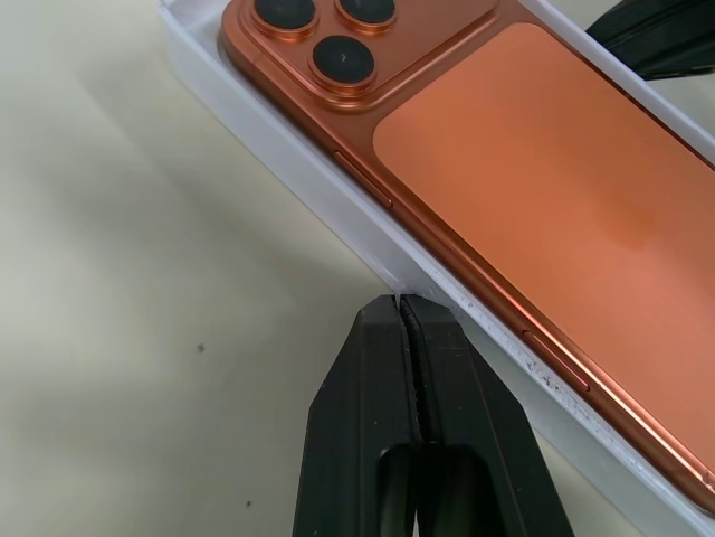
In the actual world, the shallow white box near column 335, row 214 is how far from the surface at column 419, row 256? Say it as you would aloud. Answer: Two centimetres.
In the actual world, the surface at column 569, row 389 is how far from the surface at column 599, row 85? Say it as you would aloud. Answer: Eight centimetres.
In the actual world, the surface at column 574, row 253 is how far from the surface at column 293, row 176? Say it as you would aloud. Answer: Six centimetres.
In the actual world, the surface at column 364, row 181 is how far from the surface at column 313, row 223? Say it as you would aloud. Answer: Two centimetres.
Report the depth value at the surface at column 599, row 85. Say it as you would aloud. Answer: Eleven centimetres.
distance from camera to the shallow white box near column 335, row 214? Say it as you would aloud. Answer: Ten centimetres.
